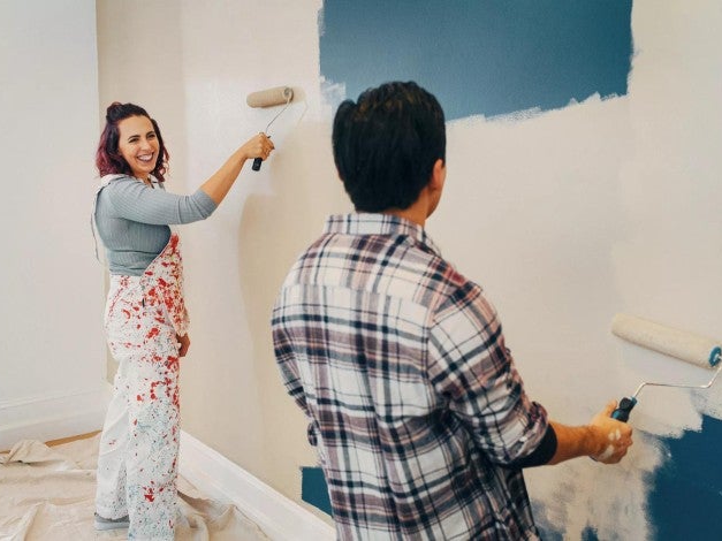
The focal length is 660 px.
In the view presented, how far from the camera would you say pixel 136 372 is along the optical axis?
193 centimetres

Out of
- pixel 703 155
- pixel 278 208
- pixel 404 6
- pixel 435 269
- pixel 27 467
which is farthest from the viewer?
pixel 27 467

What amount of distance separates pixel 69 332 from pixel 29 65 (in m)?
1.17

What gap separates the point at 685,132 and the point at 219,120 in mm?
1478

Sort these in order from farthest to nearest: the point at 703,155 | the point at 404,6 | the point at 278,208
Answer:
the point at 278,208 > the point at 404,6 > the point at 703,155

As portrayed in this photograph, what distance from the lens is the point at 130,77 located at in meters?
2.66

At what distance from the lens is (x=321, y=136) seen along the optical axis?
5.56ft

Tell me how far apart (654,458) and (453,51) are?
849 mm

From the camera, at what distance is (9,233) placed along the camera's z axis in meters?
2.76

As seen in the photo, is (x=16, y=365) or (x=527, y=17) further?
(x=16, y=365)

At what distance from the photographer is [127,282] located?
75.7 inches

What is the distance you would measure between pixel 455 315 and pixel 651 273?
46 centimetres

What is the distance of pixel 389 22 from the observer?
4.81 ft

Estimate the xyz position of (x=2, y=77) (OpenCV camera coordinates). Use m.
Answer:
(-1.47, -0.79, 2.69)

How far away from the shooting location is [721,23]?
3.13 feet

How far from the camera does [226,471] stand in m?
2.24

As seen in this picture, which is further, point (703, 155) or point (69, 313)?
point (69, 313)

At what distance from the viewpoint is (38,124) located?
2798 millimetres

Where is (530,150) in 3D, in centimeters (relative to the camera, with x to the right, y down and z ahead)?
(31, -22, 122)

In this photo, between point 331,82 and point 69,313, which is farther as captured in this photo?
point 69,313

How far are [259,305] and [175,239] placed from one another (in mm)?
321

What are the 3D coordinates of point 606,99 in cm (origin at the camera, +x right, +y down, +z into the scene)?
(41, -28, 110)

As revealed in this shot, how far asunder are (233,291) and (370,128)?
142 cm
